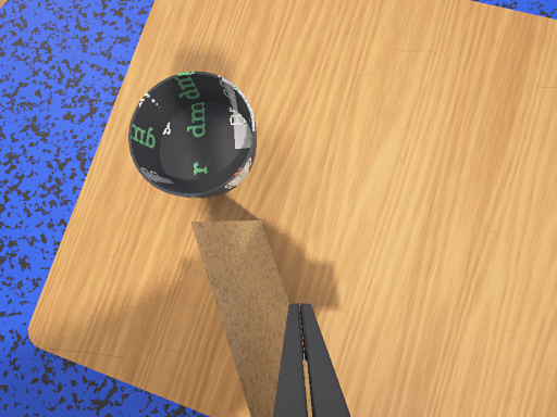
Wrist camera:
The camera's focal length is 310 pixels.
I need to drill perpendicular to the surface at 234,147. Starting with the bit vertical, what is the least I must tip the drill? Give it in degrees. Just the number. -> 0
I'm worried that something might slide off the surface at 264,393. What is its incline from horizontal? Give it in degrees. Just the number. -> 76
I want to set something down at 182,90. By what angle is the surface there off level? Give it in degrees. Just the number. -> 82
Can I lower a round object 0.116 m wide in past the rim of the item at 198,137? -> Nope.
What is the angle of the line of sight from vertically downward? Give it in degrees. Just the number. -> 8
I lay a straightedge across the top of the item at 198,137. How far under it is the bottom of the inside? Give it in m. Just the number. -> 0.027
